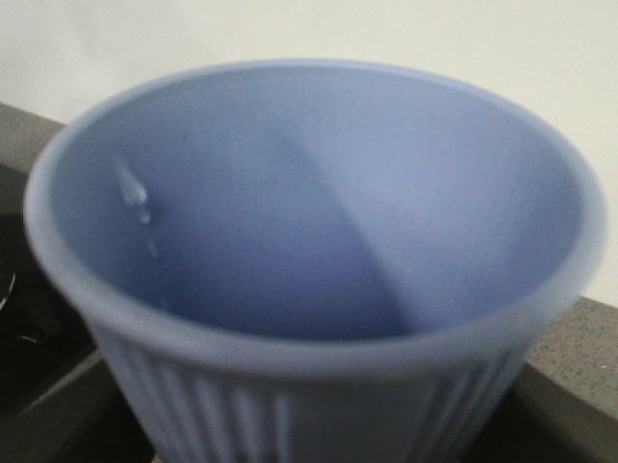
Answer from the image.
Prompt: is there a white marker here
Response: No.

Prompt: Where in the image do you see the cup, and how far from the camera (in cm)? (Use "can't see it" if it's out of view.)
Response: (309, 261), 13.1 cm

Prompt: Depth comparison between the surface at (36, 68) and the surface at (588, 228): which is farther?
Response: The surface at (36, 68), it's more distant.

